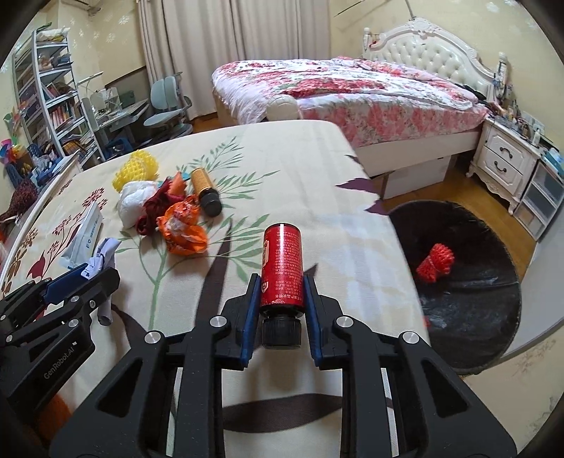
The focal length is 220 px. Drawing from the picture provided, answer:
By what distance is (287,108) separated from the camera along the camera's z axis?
1.730 ft

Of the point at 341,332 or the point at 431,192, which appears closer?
the point at 341,332

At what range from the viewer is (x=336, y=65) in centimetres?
175.1

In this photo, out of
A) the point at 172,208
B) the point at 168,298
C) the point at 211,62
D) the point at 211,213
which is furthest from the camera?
the point at 211,62

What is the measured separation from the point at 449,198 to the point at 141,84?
3.405 m

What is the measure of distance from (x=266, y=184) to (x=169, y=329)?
6.93 inches

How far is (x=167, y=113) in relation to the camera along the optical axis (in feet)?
6.200

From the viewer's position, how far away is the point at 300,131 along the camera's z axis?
1.127 feet

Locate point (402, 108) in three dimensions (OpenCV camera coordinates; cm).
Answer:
(49.2, -48.7, 69.7)

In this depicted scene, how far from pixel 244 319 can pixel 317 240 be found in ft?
0.375

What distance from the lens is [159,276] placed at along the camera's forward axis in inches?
6.39

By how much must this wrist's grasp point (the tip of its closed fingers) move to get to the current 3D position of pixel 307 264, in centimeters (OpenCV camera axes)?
(1.8, -0.8, 3.7)

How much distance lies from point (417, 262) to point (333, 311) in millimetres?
333

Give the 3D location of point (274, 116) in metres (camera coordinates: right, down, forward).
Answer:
(-0.023, -0.309, 0.549)

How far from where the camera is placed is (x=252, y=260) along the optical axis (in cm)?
17.1

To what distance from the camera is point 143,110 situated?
5.836ft

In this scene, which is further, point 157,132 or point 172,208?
point 157,132

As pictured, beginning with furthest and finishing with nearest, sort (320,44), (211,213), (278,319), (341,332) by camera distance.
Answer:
(320,44) > (211,213) > (278,319) > (341,332)

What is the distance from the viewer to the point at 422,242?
33.6 cm

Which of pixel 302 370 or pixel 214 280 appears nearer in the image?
pixel 302 370

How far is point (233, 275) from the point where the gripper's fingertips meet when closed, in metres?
0.051

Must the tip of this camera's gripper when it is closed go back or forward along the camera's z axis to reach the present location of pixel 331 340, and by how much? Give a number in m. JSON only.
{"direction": "back", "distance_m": 0.059}

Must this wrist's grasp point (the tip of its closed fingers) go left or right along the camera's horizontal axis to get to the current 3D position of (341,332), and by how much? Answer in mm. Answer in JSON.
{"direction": "right", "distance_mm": 20}

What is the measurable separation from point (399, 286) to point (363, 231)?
0.060 meters

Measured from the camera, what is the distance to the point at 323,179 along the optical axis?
242 millimetres

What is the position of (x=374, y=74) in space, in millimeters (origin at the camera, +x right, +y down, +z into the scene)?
(568, -950, 1013)

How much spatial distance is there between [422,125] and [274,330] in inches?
43.52
